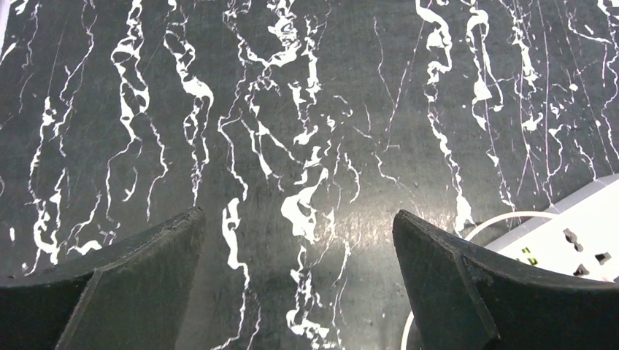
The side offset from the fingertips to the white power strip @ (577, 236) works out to 7 inches right.
